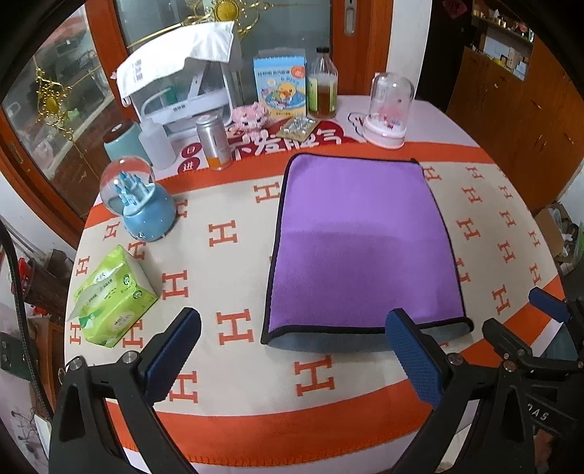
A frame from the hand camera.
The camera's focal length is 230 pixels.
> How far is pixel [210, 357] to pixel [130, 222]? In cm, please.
24.0 cm
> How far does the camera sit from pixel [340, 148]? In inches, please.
17.3 in
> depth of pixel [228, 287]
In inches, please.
11.7 in
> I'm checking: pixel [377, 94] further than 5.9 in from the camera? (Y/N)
Y
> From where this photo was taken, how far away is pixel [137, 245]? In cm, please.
34.2 cm
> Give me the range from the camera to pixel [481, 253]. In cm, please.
29.9 cm
